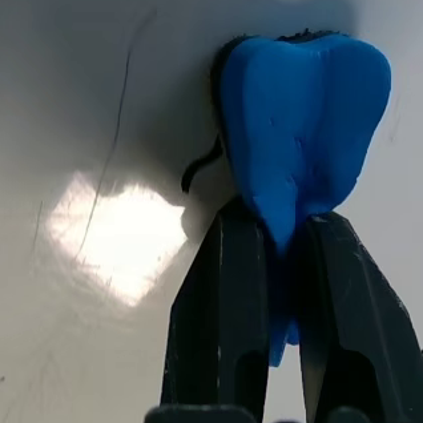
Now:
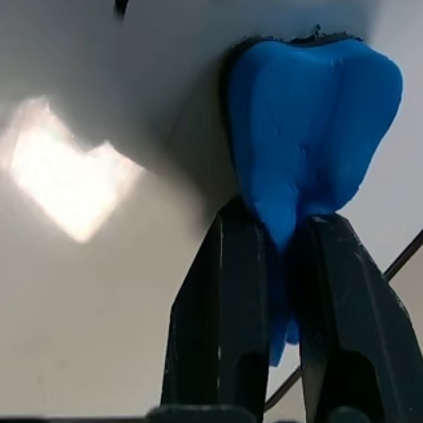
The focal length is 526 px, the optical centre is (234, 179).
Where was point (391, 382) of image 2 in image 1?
on the gripper
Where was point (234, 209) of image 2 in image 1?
on the gripper
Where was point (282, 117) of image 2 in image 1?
moved
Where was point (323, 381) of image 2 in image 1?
on the gripper
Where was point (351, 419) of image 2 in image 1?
on the gripper
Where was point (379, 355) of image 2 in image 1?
on the gripper
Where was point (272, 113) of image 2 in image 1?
moved
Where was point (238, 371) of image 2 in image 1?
on the gripper
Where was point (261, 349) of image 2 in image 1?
on the gripper
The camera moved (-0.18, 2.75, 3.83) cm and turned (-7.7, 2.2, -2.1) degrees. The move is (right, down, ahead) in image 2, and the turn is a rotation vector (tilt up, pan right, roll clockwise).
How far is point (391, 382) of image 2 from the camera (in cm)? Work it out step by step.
In image 1: it moves with the camera, so can't triangulate
Depth by eye ≈ 7.5 cm
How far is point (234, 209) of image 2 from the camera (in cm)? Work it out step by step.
In image 1: it moves with the camera, so can't triangulate
Depth by eye ≈ 11.4 cm
